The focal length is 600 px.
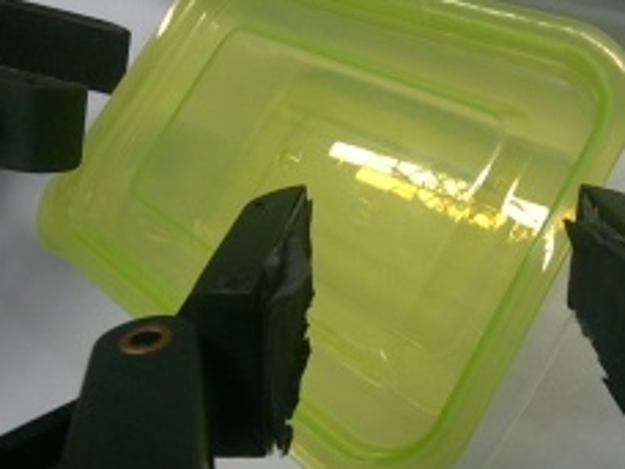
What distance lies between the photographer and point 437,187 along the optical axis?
7.12 inches

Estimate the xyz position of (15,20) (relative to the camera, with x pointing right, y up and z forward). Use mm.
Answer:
(-93, 68, 197)

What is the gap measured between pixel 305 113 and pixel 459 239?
7.3cm

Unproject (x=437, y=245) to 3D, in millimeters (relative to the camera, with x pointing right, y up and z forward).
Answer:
(38, -3, 177)

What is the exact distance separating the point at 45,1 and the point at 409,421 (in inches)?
12.06

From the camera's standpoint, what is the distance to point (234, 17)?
0.637ft

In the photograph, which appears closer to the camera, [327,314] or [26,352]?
[327,314]

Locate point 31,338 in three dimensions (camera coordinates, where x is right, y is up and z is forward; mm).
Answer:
(-111, -41, 257)

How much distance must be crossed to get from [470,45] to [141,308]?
11.0cm

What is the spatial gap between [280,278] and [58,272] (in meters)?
0.204

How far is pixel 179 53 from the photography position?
195 millimetres

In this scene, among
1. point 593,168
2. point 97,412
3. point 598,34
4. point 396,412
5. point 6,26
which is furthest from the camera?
point 6,26

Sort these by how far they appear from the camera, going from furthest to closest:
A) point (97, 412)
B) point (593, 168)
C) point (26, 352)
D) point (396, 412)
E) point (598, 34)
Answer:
point (26, 352)
point (396, 412)
point (598, 34)
point (593, 168)
point (97, 412)

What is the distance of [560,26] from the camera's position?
125 millimetres

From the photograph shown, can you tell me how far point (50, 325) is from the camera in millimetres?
254

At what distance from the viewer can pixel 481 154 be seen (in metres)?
0.175

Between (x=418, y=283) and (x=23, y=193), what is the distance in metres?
0.203

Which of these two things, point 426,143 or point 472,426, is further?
point 426,143

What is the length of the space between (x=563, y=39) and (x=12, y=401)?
0.778ft

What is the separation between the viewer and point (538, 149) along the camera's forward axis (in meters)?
0.166

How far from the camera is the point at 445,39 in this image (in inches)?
6.23

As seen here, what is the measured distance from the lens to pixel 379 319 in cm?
18.0

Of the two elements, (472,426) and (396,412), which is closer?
(472,426)
